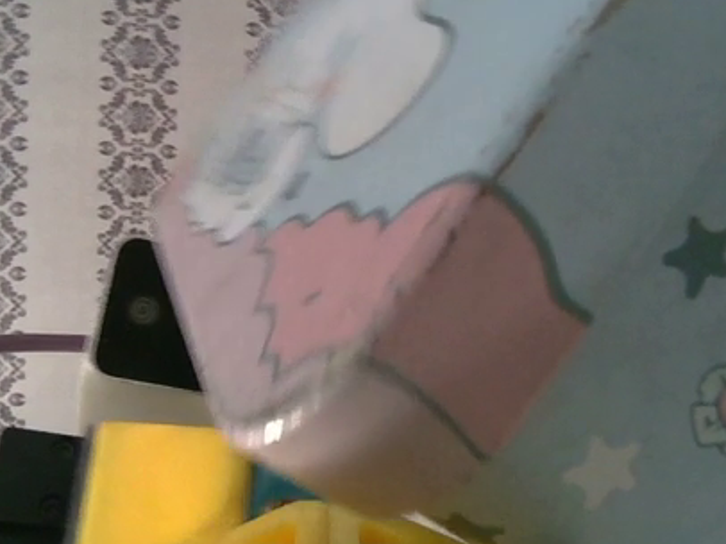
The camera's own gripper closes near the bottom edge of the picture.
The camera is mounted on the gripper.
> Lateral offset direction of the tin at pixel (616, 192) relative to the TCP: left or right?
right
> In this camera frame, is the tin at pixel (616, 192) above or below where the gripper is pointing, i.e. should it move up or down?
up
